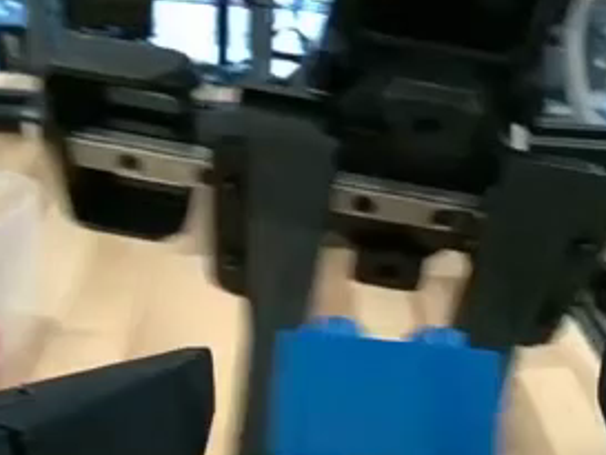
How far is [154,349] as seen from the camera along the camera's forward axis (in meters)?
0.41

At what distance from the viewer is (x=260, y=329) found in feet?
0.48

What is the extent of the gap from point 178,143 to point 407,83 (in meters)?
0.06

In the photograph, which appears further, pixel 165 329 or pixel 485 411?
pixel 165 329

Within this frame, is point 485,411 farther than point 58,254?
No

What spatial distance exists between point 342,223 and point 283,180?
4.4 centimetres

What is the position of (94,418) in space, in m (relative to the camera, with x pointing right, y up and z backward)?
(-0.022, -0.020, -0.076)

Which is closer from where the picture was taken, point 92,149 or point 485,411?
point 485,411

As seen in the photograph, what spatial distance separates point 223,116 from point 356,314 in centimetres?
30.3

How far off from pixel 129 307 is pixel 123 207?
0.25 meters

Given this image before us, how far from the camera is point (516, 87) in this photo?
6.93 inches

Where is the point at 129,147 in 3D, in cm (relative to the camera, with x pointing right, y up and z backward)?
(-4.3, 2.0, -18.2)

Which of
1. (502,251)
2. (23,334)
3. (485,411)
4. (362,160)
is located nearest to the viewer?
(485,411)

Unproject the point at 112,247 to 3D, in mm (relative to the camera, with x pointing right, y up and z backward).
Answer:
(-132, -14, -505)

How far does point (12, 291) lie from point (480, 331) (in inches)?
12.22

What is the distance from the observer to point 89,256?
49.1 centimetres

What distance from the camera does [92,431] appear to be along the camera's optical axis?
7.4 centimetres

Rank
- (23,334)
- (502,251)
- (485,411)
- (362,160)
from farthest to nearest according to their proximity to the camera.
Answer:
1. (23,334)
2. (362,160)
3. (502,251)
4. (485,411)

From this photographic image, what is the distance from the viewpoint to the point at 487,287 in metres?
0.15

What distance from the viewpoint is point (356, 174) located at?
0.18 m

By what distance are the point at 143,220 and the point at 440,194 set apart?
0.09m

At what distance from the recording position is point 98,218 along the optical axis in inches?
8.21

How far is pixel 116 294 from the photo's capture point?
0.45 m
